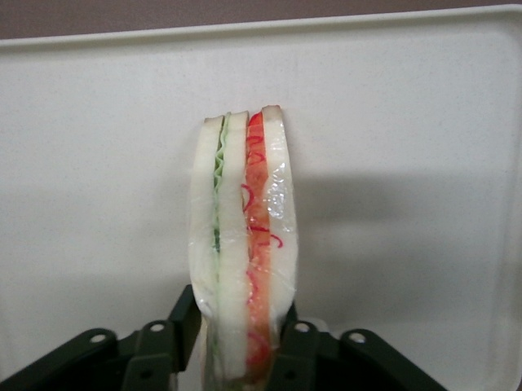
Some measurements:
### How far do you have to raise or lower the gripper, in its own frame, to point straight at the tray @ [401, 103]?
Up: 104 mm

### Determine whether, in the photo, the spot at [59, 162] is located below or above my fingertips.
Above

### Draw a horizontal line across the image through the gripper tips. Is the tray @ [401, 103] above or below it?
Above

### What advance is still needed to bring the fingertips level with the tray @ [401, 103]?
Approximately 43 mm

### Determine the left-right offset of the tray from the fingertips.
Right: 95 mm

